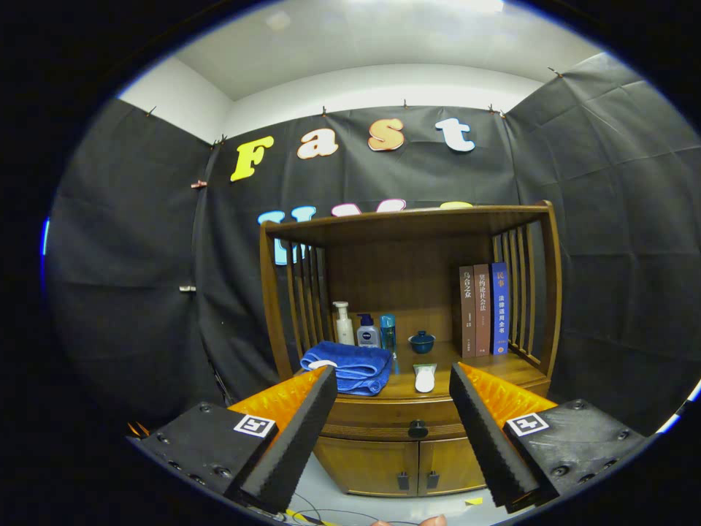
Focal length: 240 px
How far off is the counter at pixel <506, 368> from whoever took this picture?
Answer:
390 mm
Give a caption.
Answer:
A two-jawed gripper faces a wooden cabinet against black-draped walls.
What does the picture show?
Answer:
A fisheye view past a gripper's jaws shows a wooden cabinet holding books, bottles, a small bowl and a folded blue cloth, with colorful letters on the black backdrop behind it.
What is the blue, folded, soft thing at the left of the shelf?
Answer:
It is a folded towel or cloth.
